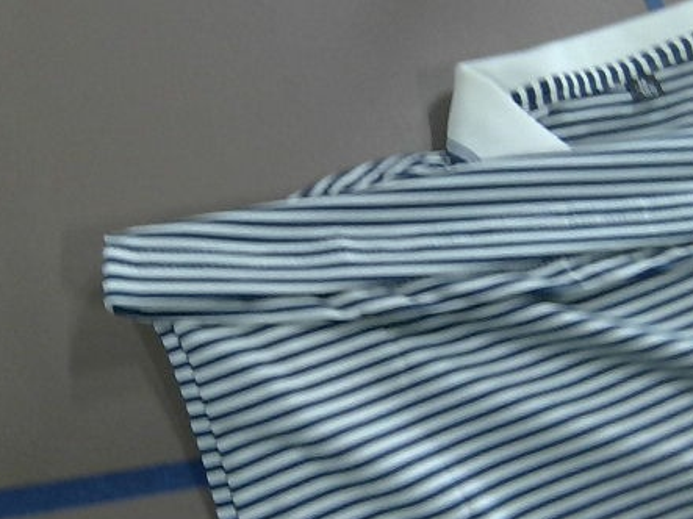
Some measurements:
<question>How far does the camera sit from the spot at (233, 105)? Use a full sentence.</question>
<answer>Looking through the camera, the spot at (233, 105) is about 29.5 centimetres away.</answer>
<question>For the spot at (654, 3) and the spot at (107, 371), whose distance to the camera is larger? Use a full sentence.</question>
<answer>Between the spot at (107, 371) and the spot at (654, 3), the one that lies farther from the camera is the spot at (654, 3).</answer>
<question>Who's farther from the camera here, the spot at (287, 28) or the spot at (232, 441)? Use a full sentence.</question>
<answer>For the spot at (287, 28) versus the spot at (232, 441), the deeper object is the spot at (287, 28).</answer>
